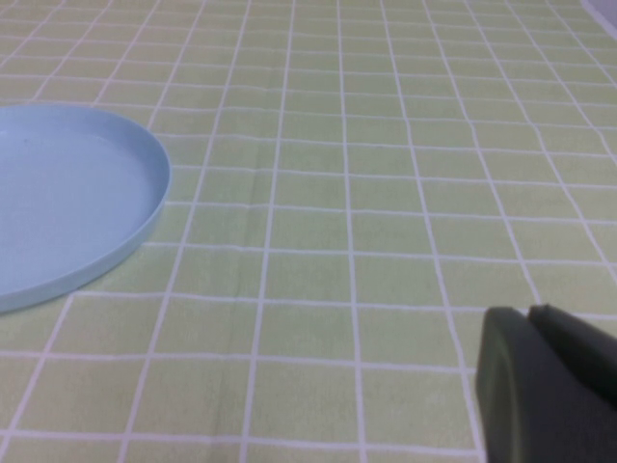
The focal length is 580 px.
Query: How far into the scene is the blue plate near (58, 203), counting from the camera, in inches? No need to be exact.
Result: That's 15 inches.
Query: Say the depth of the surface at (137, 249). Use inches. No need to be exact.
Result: Around 13 inches.
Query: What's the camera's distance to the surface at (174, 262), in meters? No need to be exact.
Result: Approximately 0.33 meters.
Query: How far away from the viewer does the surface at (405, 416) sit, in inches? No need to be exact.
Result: Estimated at 10 inches.
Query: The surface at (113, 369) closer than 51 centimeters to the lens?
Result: Yes.
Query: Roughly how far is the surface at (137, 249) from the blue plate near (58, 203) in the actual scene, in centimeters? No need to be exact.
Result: approx 7 centimeters
